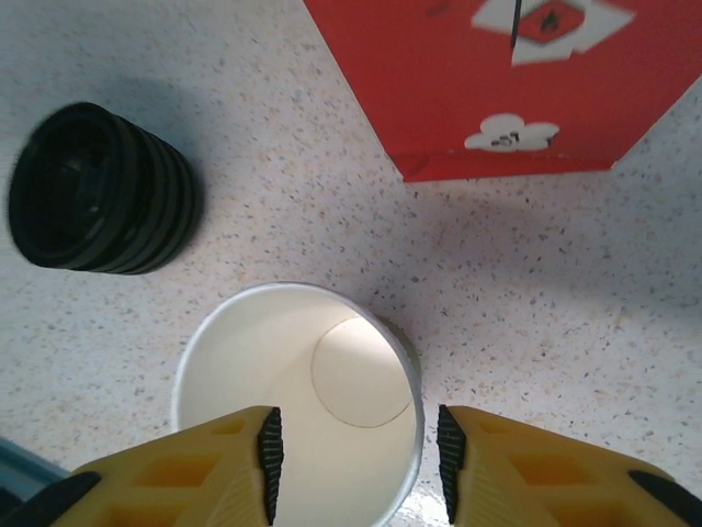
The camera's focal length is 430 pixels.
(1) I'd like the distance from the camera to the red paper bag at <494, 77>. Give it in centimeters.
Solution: 13.5 cm
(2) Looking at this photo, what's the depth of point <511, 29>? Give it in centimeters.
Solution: 11.3 cm
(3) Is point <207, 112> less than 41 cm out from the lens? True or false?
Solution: true
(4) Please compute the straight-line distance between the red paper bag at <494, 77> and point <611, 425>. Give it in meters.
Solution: 0.177 m
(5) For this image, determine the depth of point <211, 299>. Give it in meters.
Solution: 0.275 m
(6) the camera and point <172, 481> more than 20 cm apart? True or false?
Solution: false
